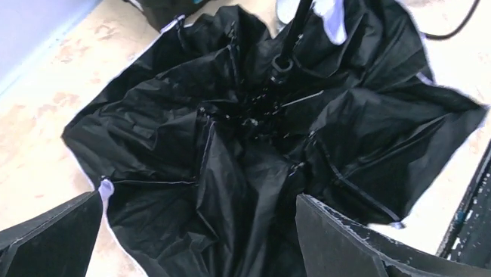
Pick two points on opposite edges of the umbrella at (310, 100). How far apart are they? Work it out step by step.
Physical span ≈ 39.3 cm
Edges: (133, 257), (408, 14)
Span in pixels = sqrt((408 - 133)^2 + (257 - 14)^2) = 367 px
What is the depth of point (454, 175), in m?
0.470
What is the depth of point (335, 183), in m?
0.338
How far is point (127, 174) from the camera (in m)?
0.384
